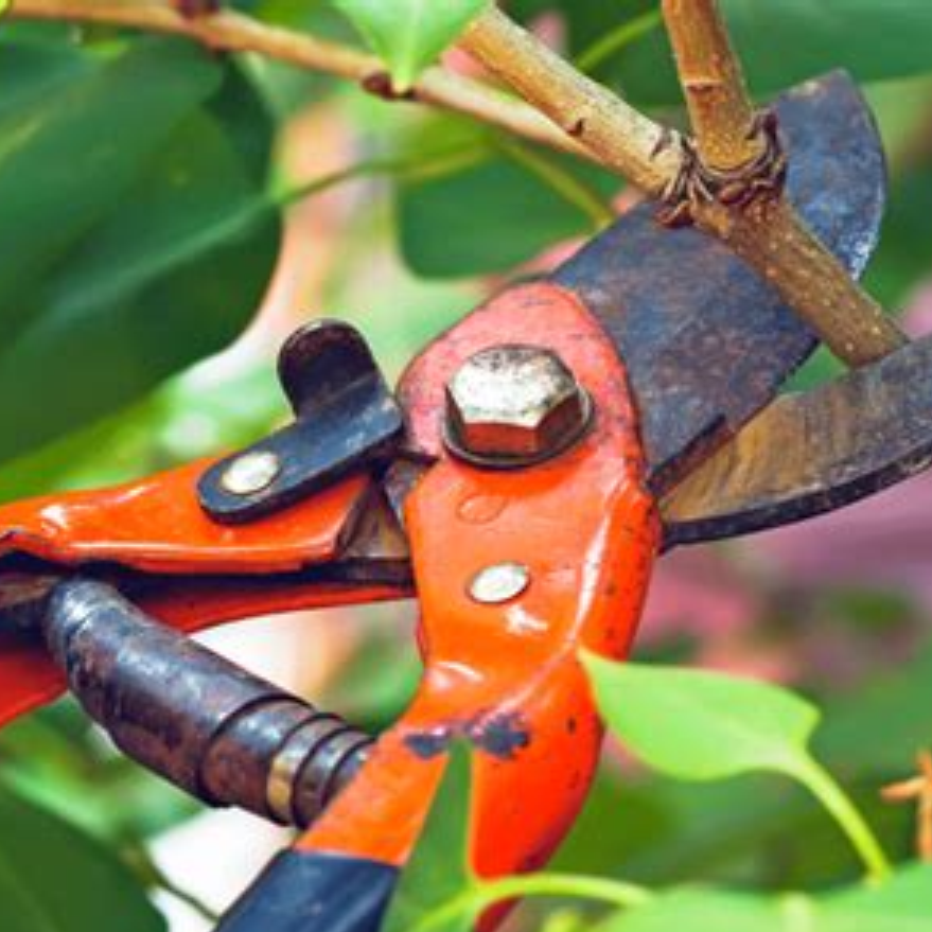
Distance between the point at [275, 765] and the curved steel blade at [924, 386] please
A rough figure will do.
Estimated: 8 cm.
Distance between the green leaf at [97, 322] and the point at [580, 733] please
A rough figure will do.
Estimated: 14 cm.
Distance between the hexagonal nut at [513, 408] and the orange painted handle at [523, 631] please
A rough figure will do.
Estimated: 3 cm.
Distance between the point at [580, 17] and the point at [27, 577] please
A rough figure will do.
Estimated: 14 cm.
What distance separates the orange painted handle at [523, 631] from the camera? A rough figure will do.
48 cm, roughly.
How far from the camera would you say the point at [27, 577] is? A rough figure will do.
51 cm.
Between the green leaf at [97, 322] and the hexagonal nut, which is at greater depth?
Looks like the green leaf.
Give me the range from the camera to the curved steel blade at [924, 386]. A rough figure will do.
That's 50 cm.
